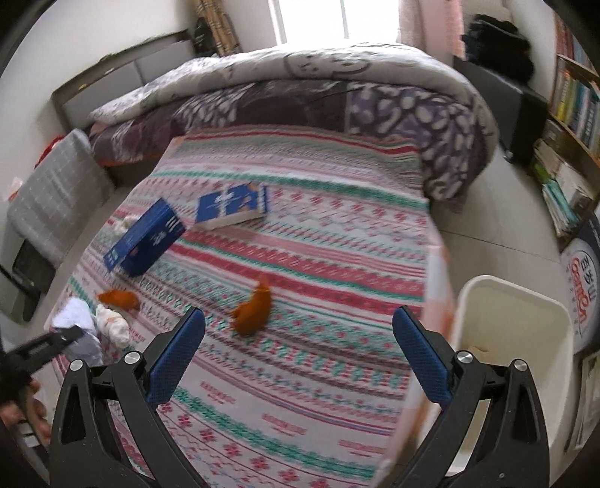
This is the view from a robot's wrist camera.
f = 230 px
Question: From the camera's point of view, which is nearer: the blue tissue box at <146, 240> or the folded duvet at <269, 67>?
Answer: The blue tissue box

Question: How far away from the viewer does the blue book at <232, 204> sit (inches)? Roughly is fine.
Answer: 12 inches

Question: Let me know the depth of the spot at pixel <474, 202>. Use inches. Roughly is fine.
Answer: 24 inches

Question: Which is the far one, the spot at pixel <262, 371> or the spot at pixel <254, 208>?
Answer: The spot at pixel <254, 208>

Question: What is the true 3D distance from the blue book at <232, 204> to the folded duvet at <269, 67> (inches)? Roughly is fine.
Answer: 17 inches

Question: Depth of the spot at pixel <358, 343> from the viewer (inches)? Roughly is fine.
Answer: 8 inches

